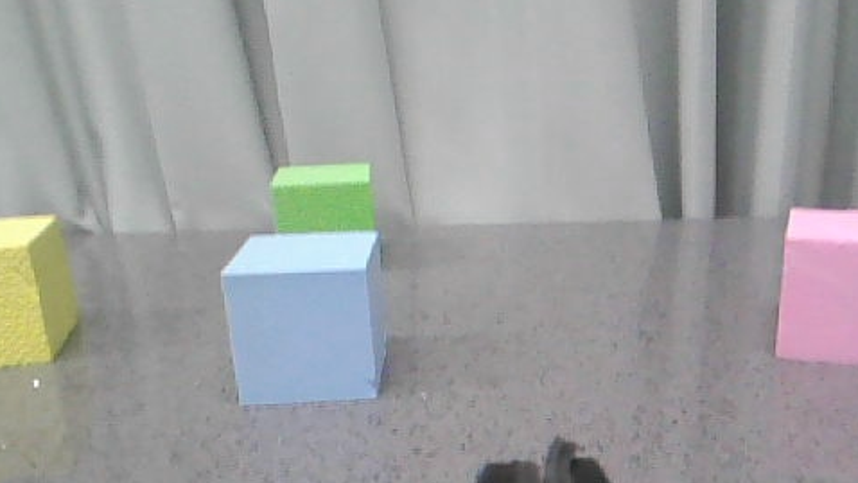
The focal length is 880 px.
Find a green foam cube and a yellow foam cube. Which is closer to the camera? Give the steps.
Green foam cube: pixel (322, 198), depth ~ 55.1 cm
Yellow foam cube: pixel (11, 288), depth ~ 42.9 cm
Comparison: 42.9 < 55.1
Answer: yellow foam cube
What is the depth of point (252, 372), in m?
0.384
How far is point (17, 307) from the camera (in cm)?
43.2
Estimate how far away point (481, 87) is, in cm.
67.4
